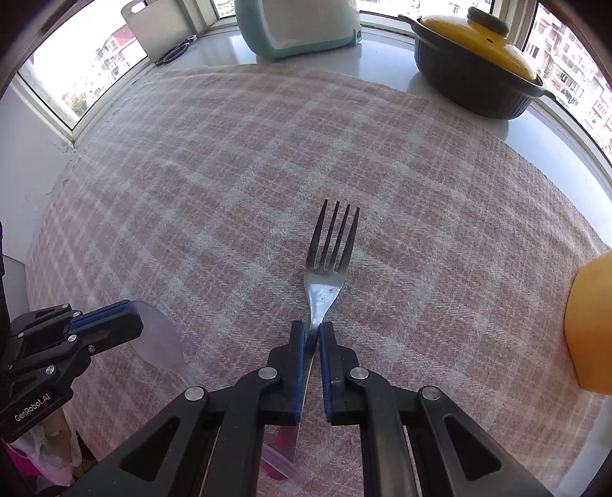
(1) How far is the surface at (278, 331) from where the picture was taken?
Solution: Approx. 0.134 metres.
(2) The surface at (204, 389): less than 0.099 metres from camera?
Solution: Yes.
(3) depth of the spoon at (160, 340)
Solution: Approx. 0.125 metres.
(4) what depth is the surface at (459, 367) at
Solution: Approx. 0.113 metres.
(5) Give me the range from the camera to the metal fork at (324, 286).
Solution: Approx. 0.133 metres.
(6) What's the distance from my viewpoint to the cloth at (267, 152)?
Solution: Approx. 0.169 metres.
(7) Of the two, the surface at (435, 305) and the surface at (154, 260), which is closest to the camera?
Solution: The surface at (435, 305).
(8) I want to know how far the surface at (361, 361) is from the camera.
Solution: Approx. 0.124 metres.
